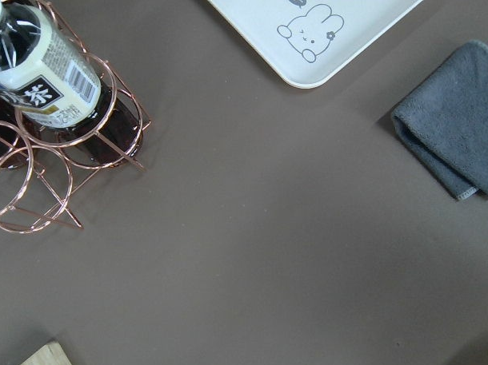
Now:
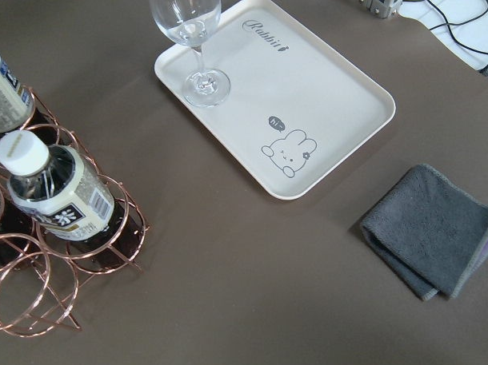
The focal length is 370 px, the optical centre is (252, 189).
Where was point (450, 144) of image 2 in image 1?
out of view
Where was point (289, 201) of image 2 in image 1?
[308, 90]
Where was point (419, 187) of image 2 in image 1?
[467, 69]
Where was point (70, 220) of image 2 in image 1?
[46, 100]
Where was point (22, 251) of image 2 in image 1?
[12, 145]
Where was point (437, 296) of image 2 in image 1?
[475, 196]
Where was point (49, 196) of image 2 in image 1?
[11, 66]
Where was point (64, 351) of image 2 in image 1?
[70, 249]
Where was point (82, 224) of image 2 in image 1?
[61, 105]
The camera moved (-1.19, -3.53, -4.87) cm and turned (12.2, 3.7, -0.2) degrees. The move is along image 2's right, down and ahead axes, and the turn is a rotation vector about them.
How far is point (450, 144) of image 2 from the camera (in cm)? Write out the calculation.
In image 1: out of view, so can't triangulate
Depth by eye ≈ 48.6 cm
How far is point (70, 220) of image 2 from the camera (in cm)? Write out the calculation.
In image 1: (46, 100)
Lens distortion: small
Corrected for the turn = (46, 100) rotated by (-12.2, -3.7, 0.2) degrees = (20, 178)
Parallax in x = 20 - 70 = -50 px
Pixels from centre = 20 - 252 = -232 px
Depth = (focal length * move right - pixels from centre * move ahead) / parallax = (370 * (-1.19) - (-232) * (-4.87)) / (-50) = (-440.3 - 1129.84) / (-50) = -1570.14 / (-50) = 31.4 cm
